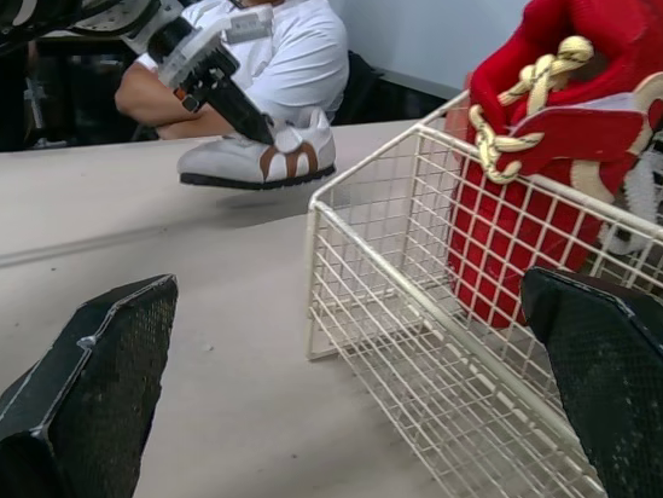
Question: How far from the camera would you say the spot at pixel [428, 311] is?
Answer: 17.2 cm

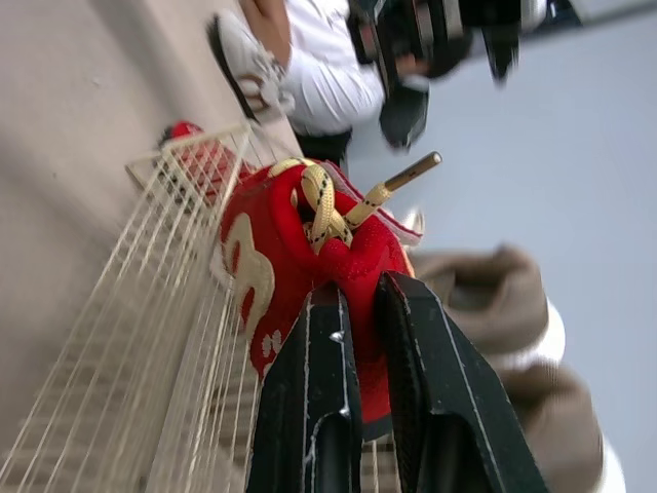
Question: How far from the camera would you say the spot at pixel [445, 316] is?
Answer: 7.4 cm

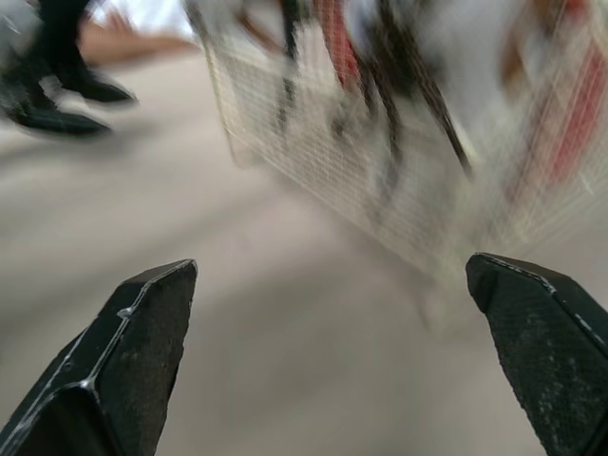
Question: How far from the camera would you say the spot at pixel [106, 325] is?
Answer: 6.3 cm

